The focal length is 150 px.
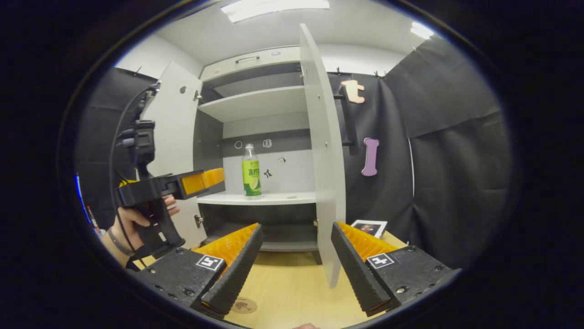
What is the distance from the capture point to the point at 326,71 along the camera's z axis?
1015 millimetres

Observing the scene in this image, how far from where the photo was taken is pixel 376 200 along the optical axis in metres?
0.90

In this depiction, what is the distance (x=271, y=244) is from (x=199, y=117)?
2.211 ft

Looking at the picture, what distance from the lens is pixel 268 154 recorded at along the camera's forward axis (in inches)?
29.43

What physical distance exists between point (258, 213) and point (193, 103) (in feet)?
2.30

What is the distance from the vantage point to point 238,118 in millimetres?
721

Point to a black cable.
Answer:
[112, 151]

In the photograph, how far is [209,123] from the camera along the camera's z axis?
0.61 meters

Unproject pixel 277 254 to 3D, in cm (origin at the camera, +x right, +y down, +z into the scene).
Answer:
(-7.2, 45.6, 57.3)

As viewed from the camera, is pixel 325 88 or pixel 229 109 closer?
pixel 325 88

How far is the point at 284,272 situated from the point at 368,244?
525 millimetres

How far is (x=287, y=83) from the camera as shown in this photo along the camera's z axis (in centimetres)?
63.0

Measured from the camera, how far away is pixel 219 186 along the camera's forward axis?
0.71m

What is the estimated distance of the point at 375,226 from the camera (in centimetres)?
52.8

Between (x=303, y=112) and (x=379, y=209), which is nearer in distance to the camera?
(x=303, y=112)

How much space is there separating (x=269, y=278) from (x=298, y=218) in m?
0.40

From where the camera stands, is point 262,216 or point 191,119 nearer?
point 191,119

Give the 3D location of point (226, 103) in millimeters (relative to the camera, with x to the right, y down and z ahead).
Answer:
(-279, -312, 518)
